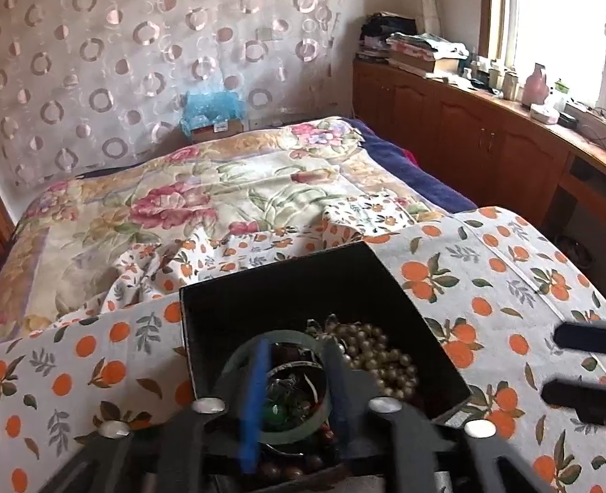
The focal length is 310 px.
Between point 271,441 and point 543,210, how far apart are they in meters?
1.362

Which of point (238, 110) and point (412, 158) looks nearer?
point (412, 158)

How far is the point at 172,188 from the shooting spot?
0.980 m

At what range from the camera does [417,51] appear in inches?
53.15

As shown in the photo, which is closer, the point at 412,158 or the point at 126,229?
the point at 126,229

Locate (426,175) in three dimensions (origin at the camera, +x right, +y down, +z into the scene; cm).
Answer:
(42.5, -24.8, 101.3)

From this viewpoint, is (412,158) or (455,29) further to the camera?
(455,29)

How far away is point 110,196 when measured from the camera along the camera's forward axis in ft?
3.175

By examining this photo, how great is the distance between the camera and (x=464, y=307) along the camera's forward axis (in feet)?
0.782

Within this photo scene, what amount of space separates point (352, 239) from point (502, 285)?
354 mm

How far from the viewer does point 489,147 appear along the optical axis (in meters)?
1.188

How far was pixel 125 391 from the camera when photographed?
18.1 centimetres

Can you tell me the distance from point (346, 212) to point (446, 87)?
3.412ft

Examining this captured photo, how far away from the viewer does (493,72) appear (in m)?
1.264

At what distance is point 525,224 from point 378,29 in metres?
1.860

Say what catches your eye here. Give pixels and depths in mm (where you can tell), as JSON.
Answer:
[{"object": "pale green jade bangle", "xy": [279, 436]}, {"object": "open black jewelry box", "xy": [410, 308], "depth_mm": 173}]

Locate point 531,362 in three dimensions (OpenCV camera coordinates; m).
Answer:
(0.187, 0.090, 0.192)

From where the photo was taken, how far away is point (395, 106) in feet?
5.575
